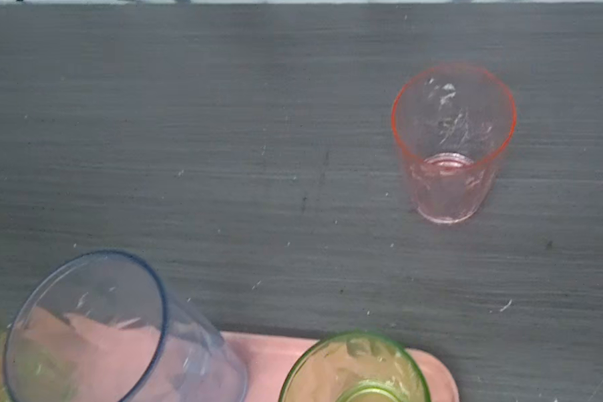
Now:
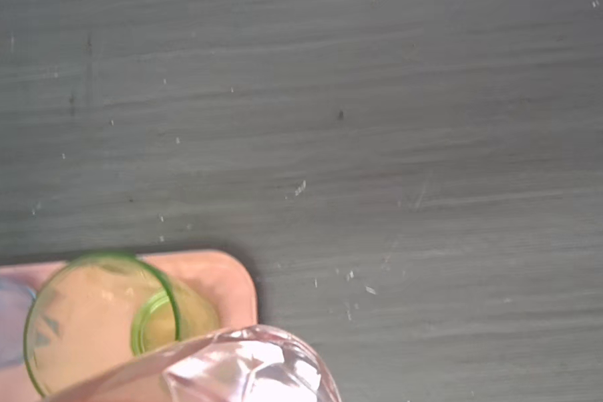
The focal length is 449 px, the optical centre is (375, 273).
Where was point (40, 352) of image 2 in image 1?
out of view
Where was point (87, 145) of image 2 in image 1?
[312, 237]
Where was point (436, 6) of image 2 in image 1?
out of view
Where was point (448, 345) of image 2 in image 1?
out of view
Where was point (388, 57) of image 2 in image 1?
[597, 199]
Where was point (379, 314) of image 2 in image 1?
out of view
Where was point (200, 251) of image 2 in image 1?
[407, 350]
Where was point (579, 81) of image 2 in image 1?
out of view
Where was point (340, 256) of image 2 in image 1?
[543, 379]
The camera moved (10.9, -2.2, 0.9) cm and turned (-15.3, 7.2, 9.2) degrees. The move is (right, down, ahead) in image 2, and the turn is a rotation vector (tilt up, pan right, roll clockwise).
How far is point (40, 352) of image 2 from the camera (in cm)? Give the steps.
In image 1: out of view, so can't triangulate
Estimated depth ≈ 24.1 cm
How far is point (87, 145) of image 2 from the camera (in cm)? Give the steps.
In image 1: (312, 237)
Lens distortion: small, but non-square pixels can throw off triangulation
Estimated depth ≈ 34.7 cm
